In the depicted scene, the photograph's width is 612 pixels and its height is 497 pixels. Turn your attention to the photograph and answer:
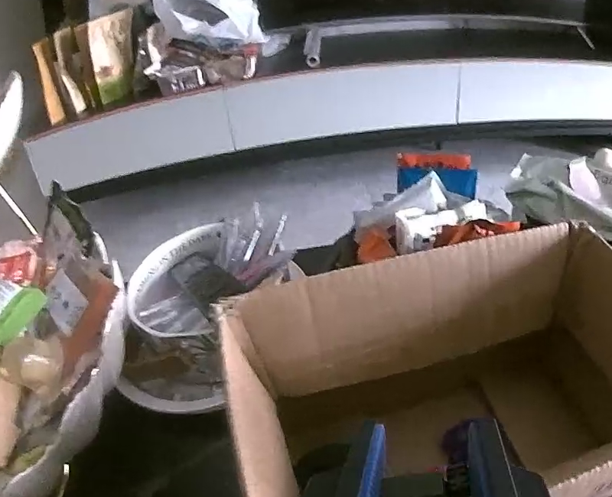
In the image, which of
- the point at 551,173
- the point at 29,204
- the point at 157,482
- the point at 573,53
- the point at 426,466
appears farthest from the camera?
the point at 29,204

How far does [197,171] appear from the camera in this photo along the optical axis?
1.37 m

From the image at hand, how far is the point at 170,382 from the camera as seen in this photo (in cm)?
37.5

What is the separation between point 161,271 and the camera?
444 millimetres

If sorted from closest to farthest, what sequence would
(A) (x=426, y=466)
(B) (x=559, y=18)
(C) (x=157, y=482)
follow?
1. (A) (x=426, y=466)
2. (C) (x=157, y=482)
3. (B) (x=559, y=18)

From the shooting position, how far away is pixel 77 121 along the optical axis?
1.24 m

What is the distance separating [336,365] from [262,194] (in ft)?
3.86

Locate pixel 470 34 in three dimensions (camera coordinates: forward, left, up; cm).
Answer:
(141.3, -50.7, 74.0)

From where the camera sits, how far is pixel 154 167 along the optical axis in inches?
53.08

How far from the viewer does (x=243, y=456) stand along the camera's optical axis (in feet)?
0.58

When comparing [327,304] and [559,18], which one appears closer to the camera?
[327,304]

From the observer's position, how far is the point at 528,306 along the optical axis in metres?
0.28

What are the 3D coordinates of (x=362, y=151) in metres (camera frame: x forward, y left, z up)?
(1.504, -0.172, 0.314)

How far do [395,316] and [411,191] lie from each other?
0.15m

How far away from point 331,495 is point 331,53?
4.508 feet

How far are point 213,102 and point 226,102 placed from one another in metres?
0.04

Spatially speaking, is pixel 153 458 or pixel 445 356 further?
pixel 153 458

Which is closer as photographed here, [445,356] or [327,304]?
[327,304]

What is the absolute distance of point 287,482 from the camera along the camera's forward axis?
0.22 metres

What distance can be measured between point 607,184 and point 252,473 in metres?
0.41

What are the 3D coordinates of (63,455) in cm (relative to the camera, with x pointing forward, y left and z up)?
(25.3, 16.3, -12.0)

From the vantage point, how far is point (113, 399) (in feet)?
1.32

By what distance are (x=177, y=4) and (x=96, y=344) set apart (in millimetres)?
1230
